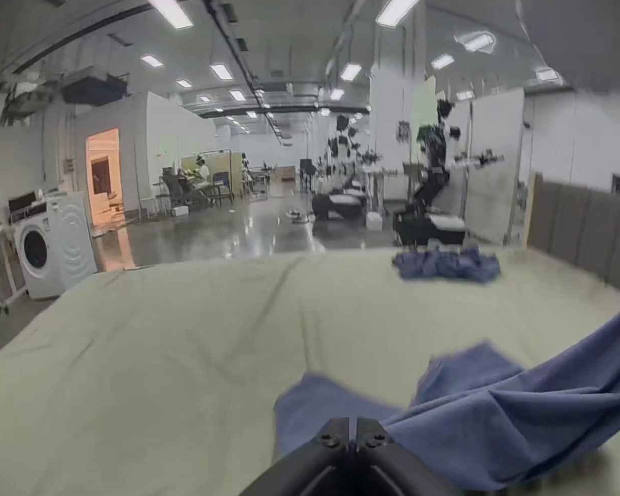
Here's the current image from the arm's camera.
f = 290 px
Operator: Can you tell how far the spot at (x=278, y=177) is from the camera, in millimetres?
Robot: 7341 mm
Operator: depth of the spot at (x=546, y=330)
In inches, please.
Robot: 17.6 in
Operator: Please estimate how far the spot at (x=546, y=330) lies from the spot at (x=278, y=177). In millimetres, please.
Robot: 7301 mm
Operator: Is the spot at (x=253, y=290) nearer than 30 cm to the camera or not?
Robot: no
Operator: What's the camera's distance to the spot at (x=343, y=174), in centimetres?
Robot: 434.0 cm
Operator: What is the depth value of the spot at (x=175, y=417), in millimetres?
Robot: 314 mm
